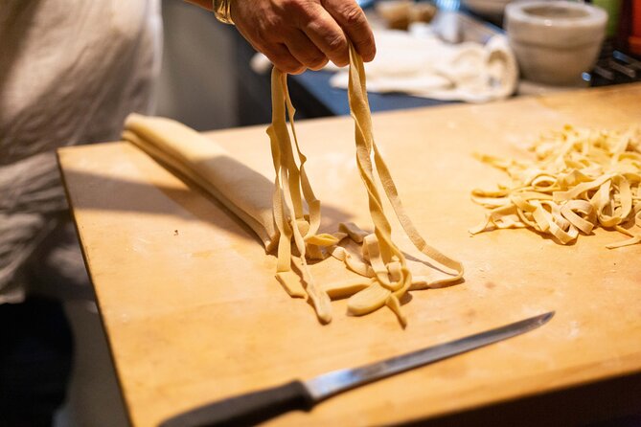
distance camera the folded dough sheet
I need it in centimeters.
90

